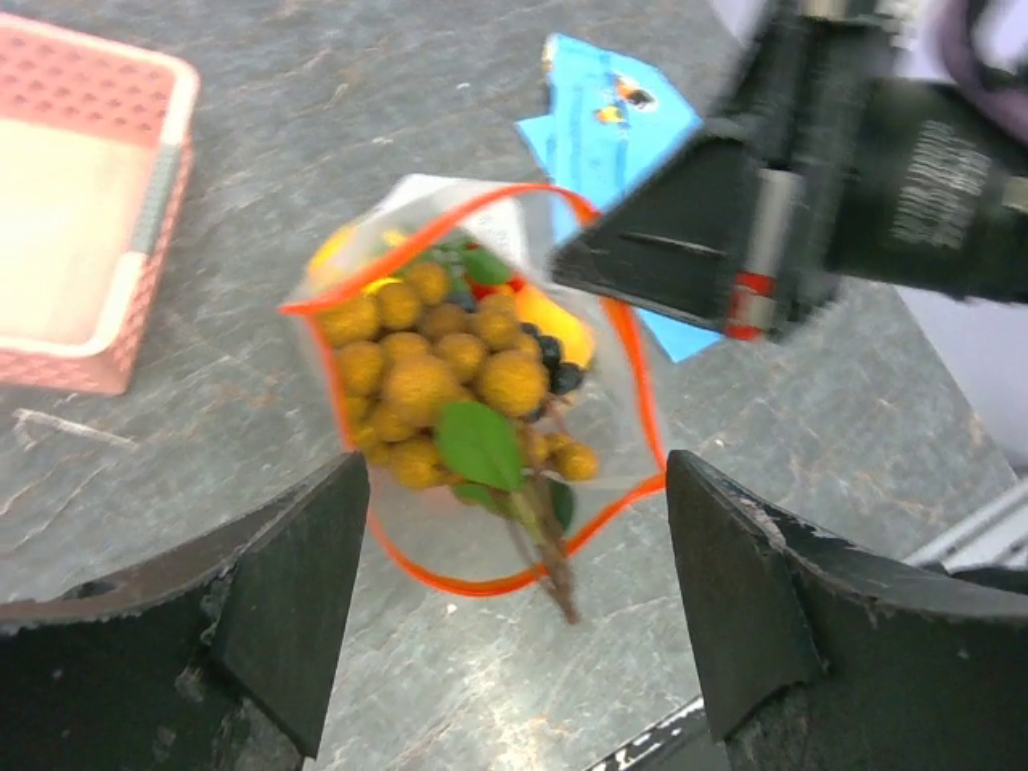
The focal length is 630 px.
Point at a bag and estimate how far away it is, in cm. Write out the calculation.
Pixel: (484, 232)
Edge pixels: (341, 433), (632, 313)
Size in pixels = √((632 − 341)² + (433 − 313)²) = 315 px
Real size ≈ 12.5 cm
Depth = focal length × real size / size in pixels = 630 × 12.5 / 315 = 25.0 cm
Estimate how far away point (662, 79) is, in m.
0.651
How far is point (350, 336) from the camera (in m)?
0.251
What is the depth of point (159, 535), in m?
0.365
